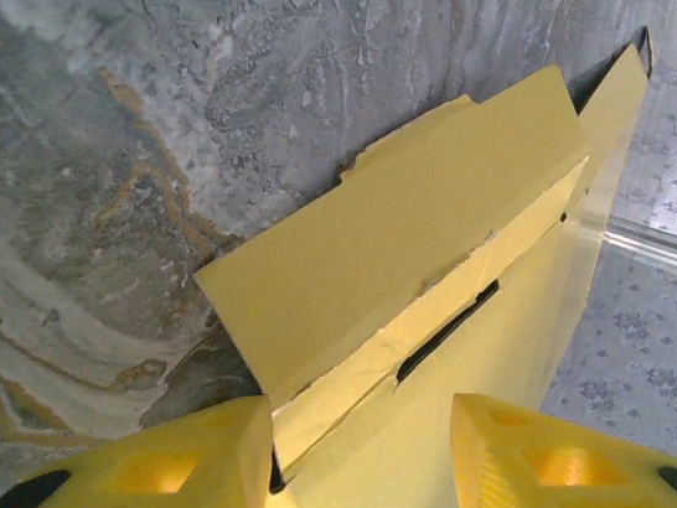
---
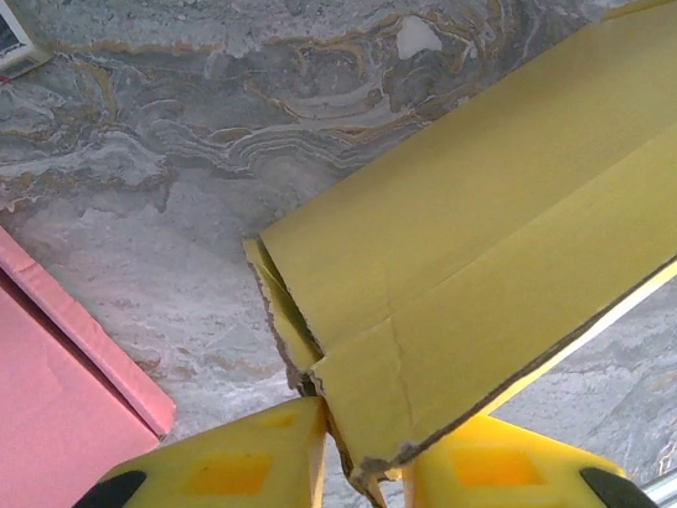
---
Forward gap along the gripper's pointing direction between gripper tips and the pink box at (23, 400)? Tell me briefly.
Roughly 6.0 cm ahead of the tips.
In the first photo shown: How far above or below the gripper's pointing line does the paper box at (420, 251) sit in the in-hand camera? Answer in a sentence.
It's 2.0 cm up.
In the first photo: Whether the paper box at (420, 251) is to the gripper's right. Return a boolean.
True
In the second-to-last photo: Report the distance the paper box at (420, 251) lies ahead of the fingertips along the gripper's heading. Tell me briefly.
The paper box at (420, 251): 3.3 cm.
